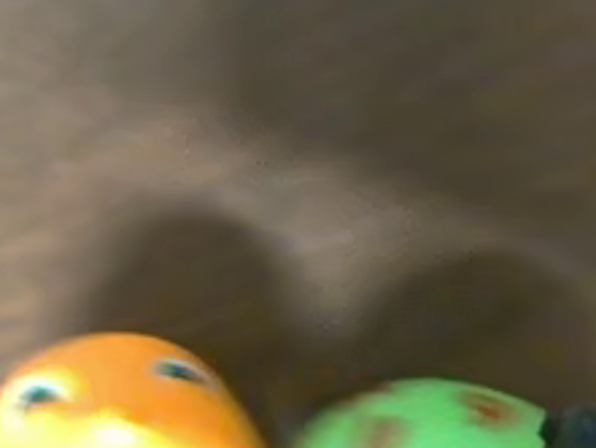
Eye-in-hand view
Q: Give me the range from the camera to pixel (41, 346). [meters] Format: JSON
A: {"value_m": 0.231}
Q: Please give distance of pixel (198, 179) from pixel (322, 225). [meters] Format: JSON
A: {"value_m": 0.035}
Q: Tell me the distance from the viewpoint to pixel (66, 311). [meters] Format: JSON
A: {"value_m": 0.231}
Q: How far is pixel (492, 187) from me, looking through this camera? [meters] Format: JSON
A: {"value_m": 0.219}
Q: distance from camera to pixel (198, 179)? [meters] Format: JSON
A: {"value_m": 0.231}
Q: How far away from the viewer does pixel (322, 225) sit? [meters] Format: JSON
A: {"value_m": 0.224}
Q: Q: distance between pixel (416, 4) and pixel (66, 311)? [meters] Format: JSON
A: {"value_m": 0.122}
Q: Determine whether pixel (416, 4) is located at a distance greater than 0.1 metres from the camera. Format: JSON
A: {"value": true}
